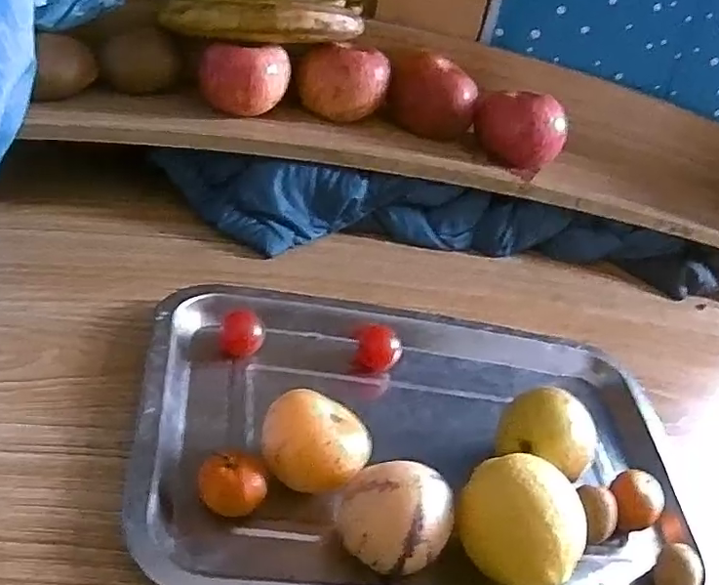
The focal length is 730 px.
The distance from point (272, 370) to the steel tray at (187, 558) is 12.9 centimetres.
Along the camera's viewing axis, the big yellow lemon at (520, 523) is 28.3 centimetres out.
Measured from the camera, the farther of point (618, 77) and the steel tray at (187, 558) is point (618, 77).
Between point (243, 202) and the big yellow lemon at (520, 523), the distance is 29.0 centimetres.
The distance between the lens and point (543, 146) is 52.6 centimetres.
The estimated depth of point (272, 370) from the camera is 38.4 centimetres.
